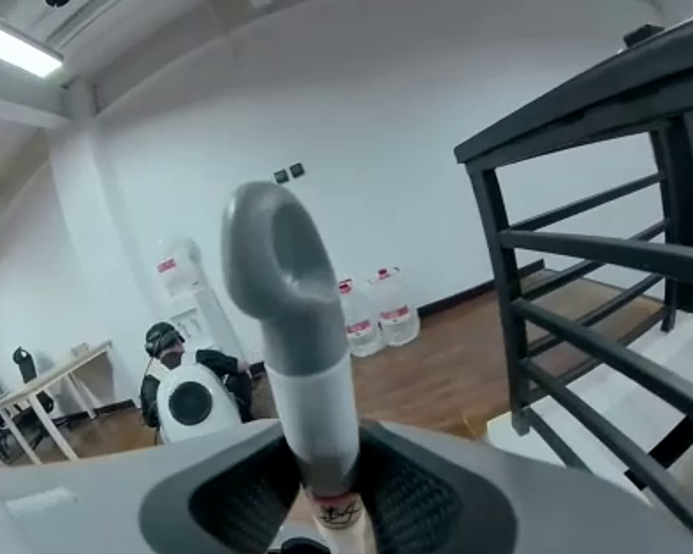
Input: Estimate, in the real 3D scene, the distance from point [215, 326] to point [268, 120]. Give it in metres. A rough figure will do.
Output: 1.6 metres.
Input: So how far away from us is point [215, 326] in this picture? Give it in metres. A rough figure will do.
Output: 1.9 metres.
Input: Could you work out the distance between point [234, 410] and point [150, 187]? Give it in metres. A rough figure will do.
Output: 1.9 metres.
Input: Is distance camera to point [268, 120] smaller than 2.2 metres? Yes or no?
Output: Yes.
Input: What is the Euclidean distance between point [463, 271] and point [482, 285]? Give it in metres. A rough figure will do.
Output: 0.2 metres.
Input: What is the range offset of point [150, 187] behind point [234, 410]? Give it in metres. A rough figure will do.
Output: 0.8 metres.
